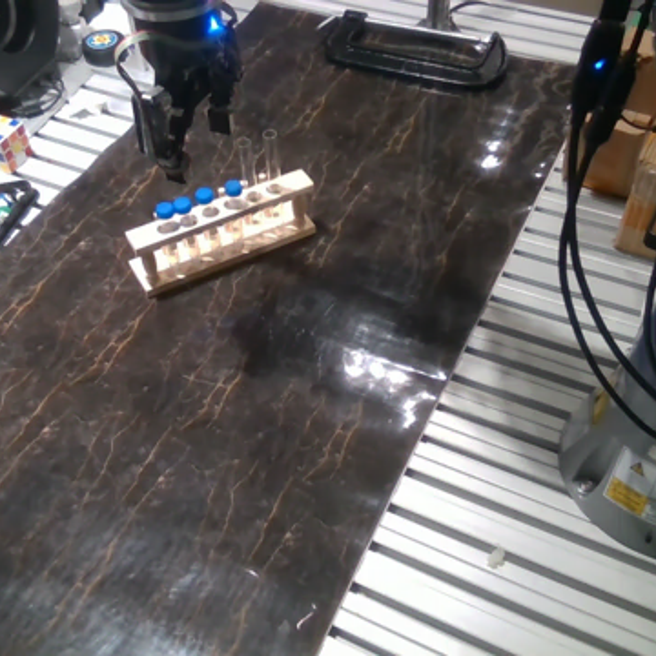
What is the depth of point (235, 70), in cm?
82.2
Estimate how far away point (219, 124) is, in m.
0.86
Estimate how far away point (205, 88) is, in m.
0.78
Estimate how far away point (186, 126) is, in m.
0.77
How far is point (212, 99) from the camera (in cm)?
83.7
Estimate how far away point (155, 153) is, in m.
0.76
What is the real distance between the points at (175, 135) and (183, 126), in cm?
1.1
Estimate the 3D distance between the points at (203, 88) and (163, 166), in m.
0.08
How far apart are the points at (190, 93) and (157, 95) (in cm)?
3.5
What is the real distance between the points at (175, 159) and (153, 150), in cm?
3.3
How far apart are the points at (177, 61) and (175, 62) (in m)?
0.003
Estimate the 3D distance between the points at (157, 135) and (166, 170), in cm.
5.7
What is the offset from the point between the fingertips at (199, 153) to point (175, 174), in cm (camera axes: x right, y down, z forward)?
-1.7, 2.7, -4.1
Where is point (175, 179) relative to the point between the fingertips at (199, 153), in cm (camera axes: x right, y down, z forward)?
-1.8, 3.2, -3.8
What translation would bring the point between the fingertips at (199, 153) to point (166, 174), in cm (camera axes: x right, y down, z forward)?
-2.6, 2.7, -3.9
